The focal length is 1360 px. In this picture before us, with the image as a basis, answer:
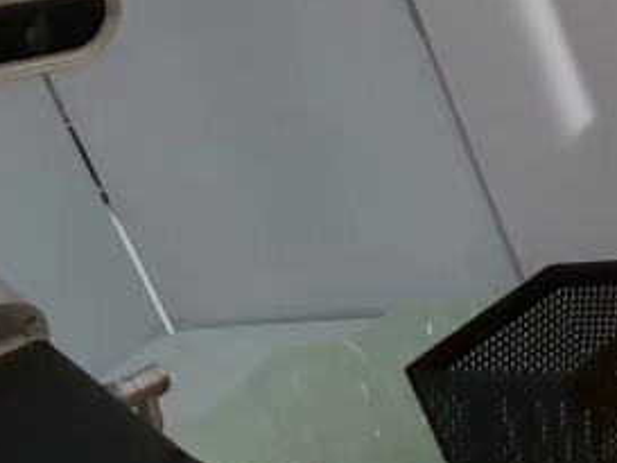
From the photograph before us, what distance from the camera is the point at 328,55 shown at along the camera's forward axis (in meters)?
0.828

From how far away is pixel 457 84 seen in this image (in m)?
0.764

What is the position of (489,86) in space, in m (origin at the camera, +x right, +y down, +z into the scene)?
(0.096, -0.077, 0.748)

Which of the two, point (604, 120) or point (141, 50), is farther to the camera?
point (141, 50)

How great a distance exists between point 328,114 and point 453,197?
9.9cm

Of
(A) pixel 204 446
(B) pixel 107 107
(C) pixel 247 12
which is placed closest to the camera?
(A) pixel 204 446

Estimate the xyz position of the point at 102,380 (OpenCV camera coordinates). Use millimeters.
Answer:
(-161, 117, 1063)

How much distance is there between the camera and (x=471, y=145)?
78.0 cm

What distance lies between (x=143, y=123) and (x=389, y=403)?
0.401 m

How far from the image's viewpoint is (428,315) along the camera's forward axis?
701mm

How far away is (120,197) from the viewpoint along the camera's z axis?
1.089 m

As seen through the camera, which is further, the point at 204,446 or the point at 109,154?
the point at 109,154

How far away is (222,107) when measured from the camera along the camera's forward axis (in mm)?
932

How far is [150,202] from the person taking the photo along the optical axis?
3.481ft

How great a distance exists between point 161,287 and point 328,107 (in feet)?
1.045

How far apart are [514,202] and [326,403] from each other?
0.174 meters

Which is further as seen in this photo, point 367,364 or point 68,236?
point 68,236

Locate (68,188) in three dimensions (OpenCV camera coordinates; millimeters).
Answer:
(-191, -34, 1093)

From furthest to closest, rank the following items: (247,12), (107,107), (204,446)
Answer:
(107,107)
(247,12)
(204,446)

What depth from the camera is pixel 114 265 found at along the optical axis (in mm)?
1113

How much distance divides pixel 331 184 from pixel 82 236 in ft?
0.953

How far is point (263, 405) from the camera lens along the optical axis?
0.672m

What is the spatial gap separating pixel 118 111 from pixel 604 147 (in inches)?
17.16
